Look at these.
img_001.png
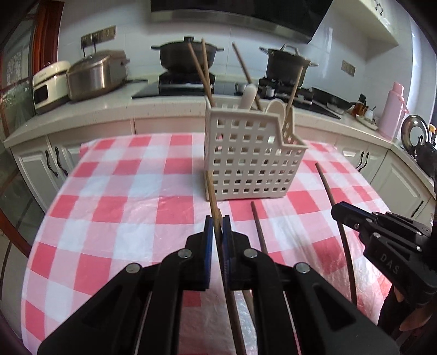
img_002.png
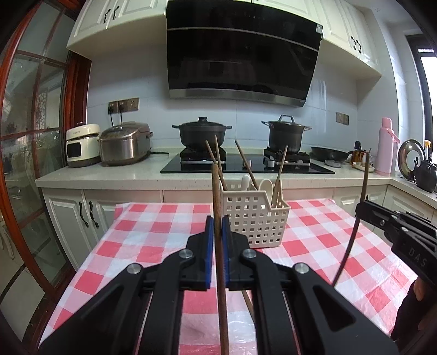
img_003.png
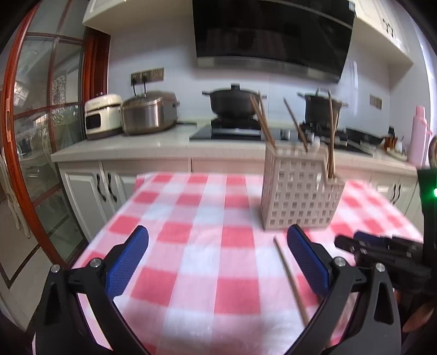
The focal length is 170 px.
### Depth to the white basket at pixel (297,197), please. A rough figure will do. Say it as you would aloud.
Twenty-six centimetres

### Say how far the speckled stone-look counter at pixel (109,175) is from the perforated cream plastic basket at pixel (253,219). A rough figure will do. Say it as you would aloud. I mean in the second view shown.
Fifty-nine centimetres

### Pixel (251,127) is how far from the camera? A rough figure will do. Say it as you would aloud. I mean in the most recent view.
Sixty-nine centimetres

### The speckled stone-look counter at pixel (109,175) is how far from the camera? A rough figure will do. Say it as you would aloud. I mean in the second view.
Sixty centimetres

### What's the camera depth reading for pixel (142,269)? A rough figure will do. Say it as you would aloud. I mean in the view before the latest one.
Six centimetres

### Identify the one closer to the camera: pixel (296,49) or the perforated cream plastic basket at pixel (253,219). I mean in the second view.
The perforated cream plastic basket at pixel (253,219)

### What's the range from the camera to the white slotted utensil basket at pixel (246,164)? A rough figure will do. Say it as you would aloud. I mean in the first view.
Twenty-three centimetres

